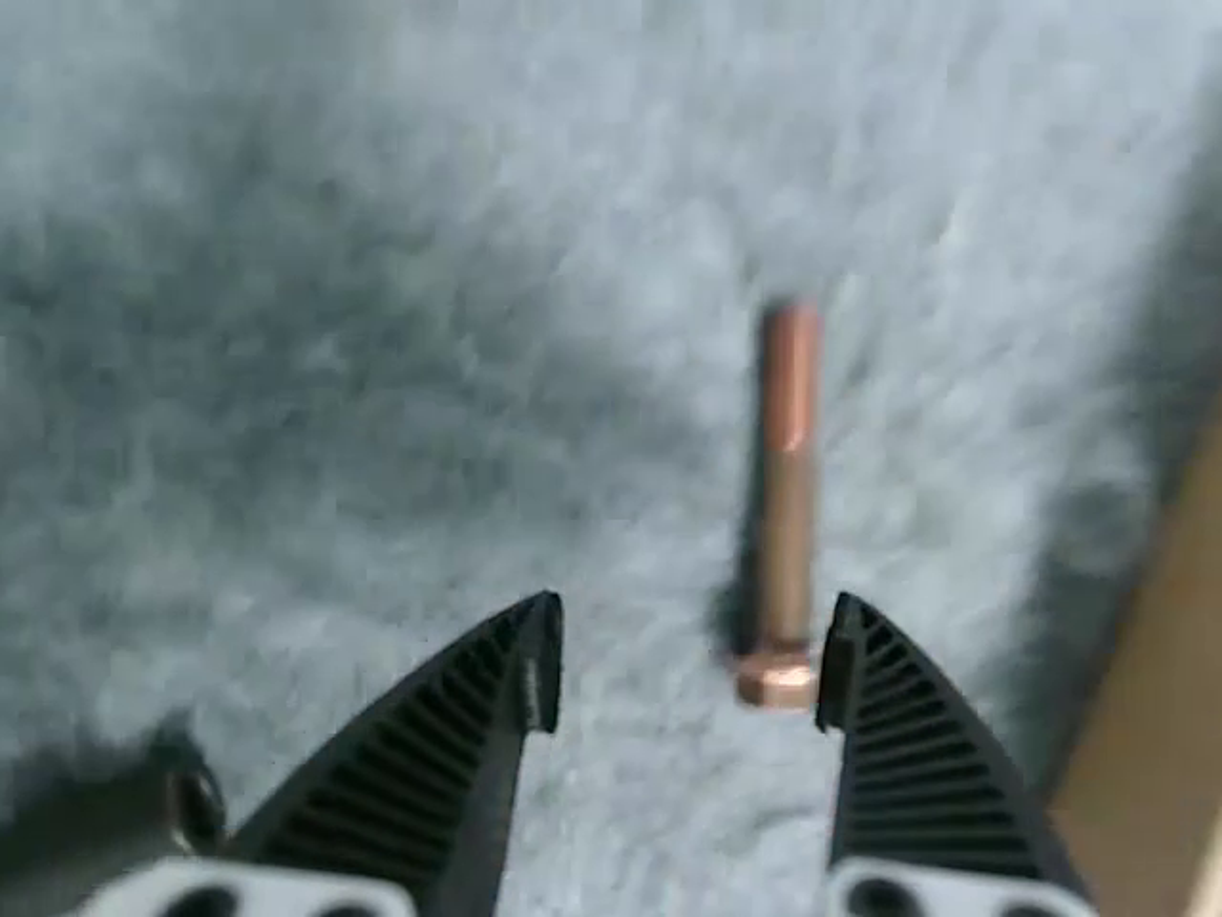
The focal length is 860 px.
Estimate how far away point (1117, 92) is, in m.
0.179
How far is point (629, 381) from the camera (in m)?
0.161
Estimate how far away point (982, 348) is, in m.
0.170
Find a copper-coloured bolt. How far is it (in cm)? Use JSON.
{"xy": [787, 497], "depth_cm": 15.6}
